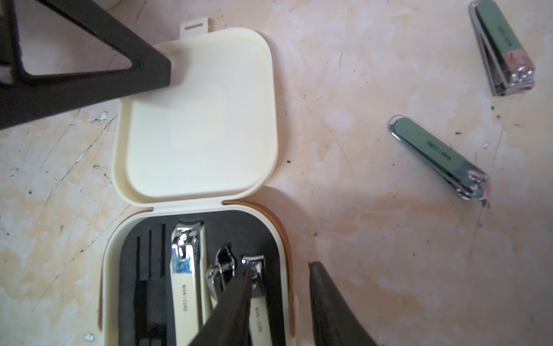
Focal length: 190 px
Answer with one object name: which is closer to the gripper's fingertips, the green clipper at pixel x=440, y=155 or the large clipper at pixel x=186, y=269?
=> the large clipper
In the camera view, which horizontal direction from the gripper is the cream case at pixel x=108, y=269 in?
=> left
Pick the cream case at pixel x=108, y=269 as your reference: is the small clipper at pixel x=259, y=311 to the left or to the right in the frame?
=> right
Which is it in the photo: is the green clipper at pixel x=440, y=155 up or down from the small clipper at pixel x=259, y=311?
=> up
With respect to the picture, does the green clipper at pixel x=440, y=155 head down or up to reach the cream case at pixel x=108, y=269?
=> down
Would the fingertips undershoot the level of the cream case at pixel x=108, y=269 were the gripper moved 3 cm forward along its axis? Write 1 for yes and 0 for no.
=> 0
